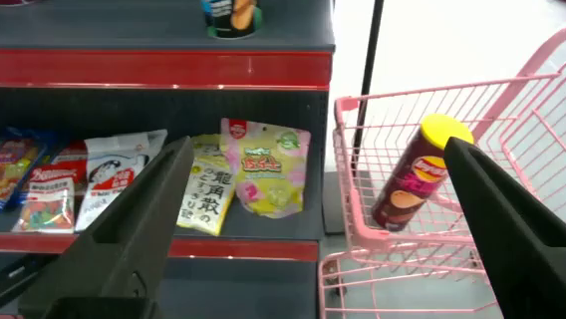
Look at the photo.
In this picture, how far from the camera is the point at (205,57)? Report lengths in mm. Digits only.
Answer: 348
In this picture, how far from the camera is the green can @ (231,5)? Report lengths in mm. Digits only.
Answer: 328
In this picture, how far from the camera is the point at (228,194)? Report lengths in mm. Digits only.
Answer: 708
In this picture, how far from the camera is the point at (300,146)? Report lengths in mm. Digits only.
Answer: 578
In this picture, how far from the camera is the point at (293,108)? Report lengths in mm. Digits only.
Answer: 773
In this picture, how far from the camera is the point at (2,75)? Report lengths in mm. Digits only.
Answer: 376
